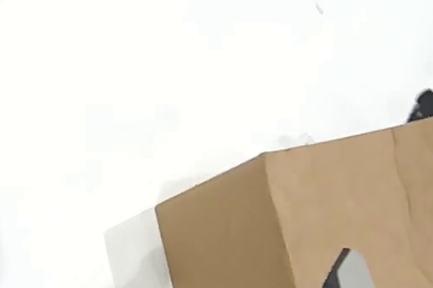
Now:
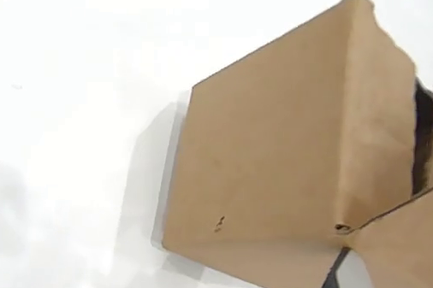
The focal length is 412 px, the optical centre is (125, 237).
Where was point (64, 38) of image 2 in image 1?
[102, 107]
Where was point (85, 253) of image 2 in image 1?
[111, 287]
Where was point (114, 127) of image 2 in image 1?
[138, 182]
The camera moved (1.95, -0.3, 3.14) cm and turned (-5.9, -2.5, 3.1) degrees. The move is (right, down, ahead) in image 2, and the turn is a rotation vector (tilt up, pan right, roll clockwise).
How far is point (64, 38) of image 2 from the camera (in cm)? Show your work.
Same point in image 1: (102, 107)
Lens distortion: small
Without the rotation = (102, 107) rotated by (5.9, 2.5, -3.1) degrees = (111, 60)
Parallax in x = 111 - 64 = 47 px
Pixels from centre = 111 - 125 = -14 px
Depth = (focal length · move right - pixels from centre · move ahead) / parallax = (412 · 1.95 - (-14) · 3.14) / 47 = (803.4 - (-43.96)) / 47 = 847.36 / 47 = 18.0 cm
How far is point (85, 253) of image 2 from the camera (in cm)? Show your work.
Same point in image 1: (111, 287)
Lens distortion: small
Without the rotation = (111, 287) rotated by (5.9, 2.5, -3.1) degrees = (131, 245)
Parallax in x = 131 - 85 = 46 px
Pixels from centre = 131 - 125 = 6 px
Depth = (focal length · move right - pixels from centre · move ahead) / parallax = (412 · 1.95 - 6 · 3.14) / 46 = (803.4 - 18.84) / 46 = 784.56 / 46 = 17.1 cm
